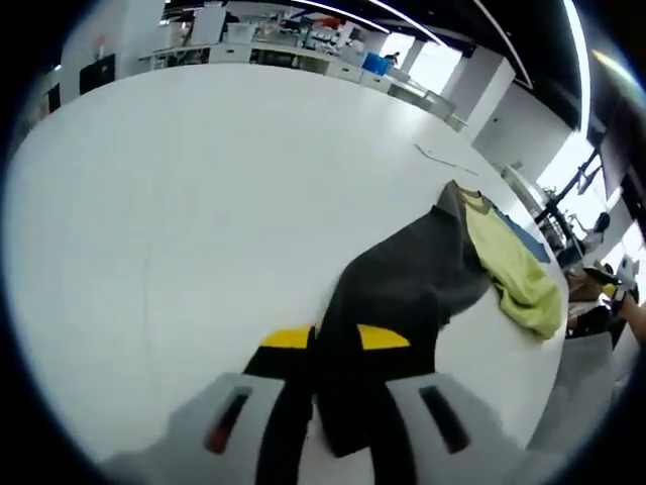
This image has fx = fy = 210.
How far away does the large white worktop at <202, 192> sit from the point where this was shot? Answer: Roughly 16.3 cm from the viewpoint.
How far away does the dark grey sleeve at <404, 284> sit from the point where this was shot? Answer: Roughly 16.2 cm from the viewpoint.
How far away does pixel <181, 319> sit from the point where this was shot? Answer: Roughly 10.1 cm from the viewpoint.
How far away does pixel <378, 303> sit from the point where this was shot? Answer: Roughly 13.7 cm from the viewpoint.
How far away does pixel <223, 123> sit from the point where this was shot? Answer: Roughly 24.2 cm from the viewpoint.
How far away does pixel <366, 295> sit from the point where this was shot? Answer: Roughly 14.1 cm from the viewpoint.
